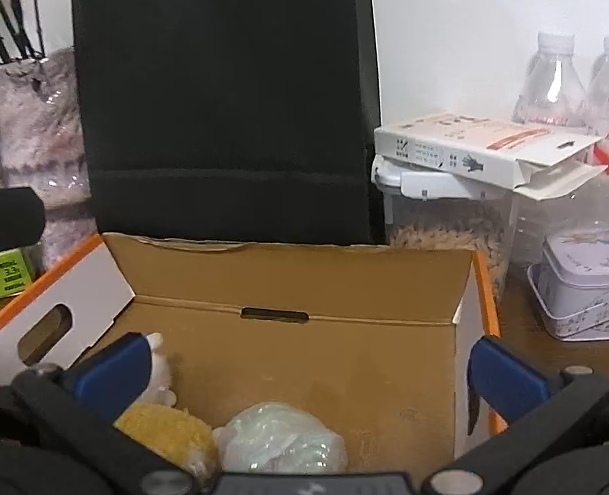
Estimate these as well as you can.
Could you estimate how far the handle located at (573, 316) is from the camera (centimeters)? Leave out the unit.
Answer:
33.0
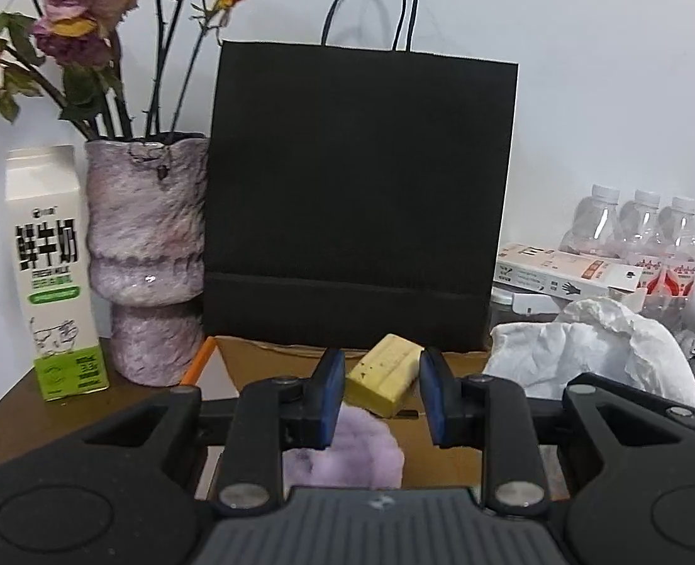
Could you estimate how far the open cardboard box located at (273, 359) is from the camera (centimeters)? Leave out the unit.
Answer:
41.1
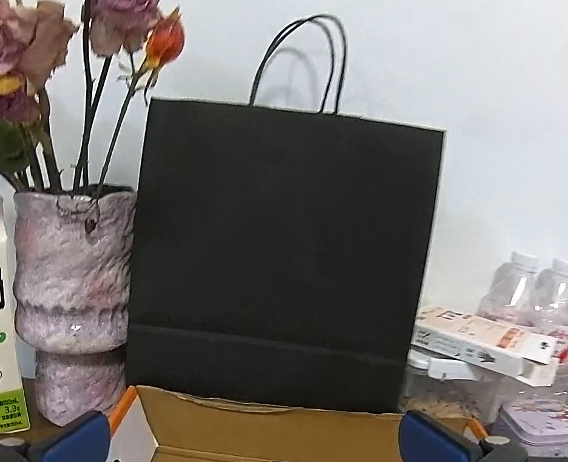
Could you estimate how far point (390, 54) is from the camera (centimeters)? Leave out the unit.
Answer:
45.9
